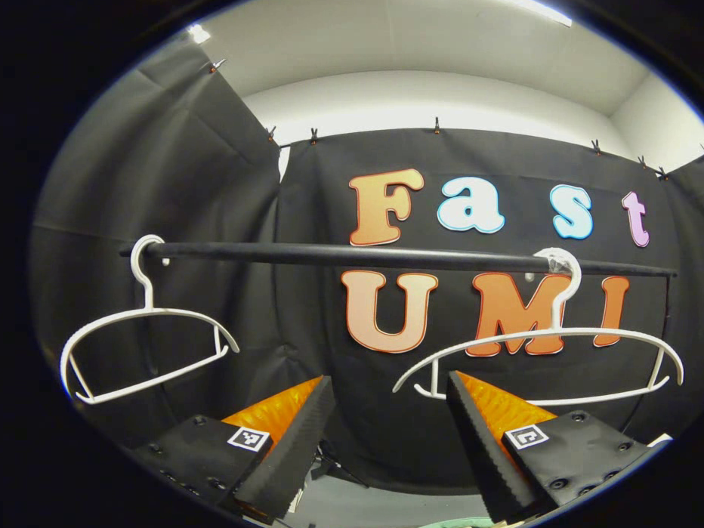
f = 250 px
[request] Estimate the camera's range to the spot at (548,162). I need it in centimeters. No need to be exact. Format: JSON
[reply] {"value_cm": 67}
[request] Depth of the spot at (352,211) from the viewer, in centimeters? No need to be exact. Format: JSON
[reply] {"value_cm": 92}
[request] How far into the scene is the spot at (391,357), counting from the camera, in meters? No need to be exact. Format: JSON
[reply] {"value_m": 0.79}
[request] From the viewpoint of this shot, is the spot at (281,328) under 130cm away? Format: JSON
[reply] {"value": true}
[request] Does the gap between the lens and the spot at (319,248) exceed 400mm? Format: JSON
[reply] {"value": false}
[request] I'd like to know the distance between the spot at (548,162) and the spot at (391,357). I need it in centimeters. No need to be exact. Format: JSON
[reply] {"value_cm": 110}
